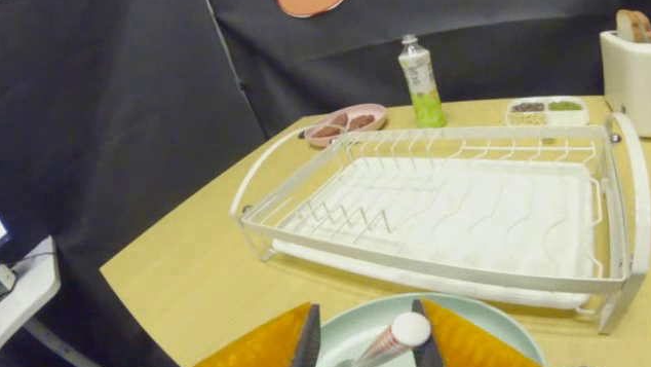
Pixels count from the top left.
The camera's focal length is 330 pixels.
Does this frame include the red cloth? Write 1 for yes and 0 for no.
0
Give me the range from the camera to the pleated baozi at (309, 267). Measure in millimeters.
Not in this picture
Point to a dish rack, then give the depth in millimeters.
(452, 210), 369 mm
